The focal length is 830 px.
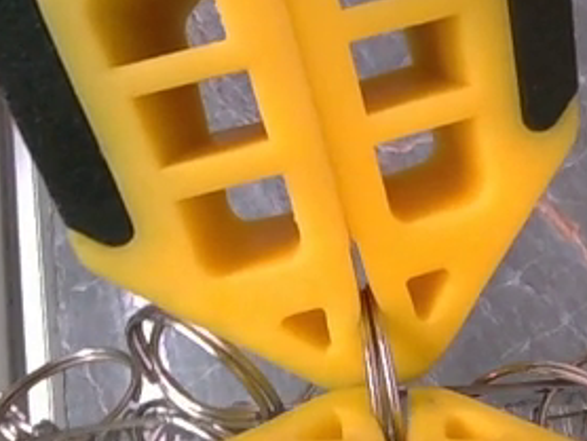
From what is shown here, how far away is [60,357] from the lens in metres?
0.304

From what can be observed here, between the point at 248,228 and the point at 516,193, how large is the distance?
0.098ft

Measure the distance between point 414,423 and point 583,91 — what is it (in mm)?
236

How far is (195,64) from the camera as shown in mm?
76

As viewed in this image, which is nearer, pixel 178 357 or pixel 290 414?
pixel 290 414

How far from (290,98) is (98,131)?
18 millimetres

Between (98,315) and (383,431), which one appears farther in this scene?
(98,315)

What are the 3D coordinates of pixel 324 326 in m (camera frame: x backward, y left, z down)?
(-0.095, -0.004, 0.012)

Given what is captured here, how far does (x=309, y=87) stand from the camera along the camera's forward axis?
3.05 inches

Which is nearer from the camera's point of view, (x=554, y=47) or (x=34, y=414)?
(x=554, y=47)

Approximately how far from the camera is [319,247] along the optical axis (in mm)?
86

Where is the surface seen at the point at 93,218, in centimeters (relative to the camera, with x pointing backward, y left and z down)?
(-8.3, 1.9, 0.0)

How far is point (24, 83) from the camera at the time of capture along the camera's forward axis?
76mm

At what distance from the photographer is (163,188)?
0.269ft

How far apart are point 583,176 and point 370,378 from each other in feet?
0.699

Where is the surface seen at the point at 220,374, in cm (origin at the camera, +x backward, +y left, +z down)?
(-28.8, 2.3, 5.0)

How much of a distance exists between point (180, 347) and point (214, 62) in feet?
0.745

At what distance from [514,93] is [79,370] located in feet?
0.814

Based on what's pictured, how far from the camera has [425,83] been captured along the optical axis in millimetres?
84

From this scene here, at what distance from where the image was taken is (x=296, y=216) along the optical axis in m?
0.085

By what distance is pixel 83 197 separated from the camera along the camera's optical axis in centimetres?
8.2
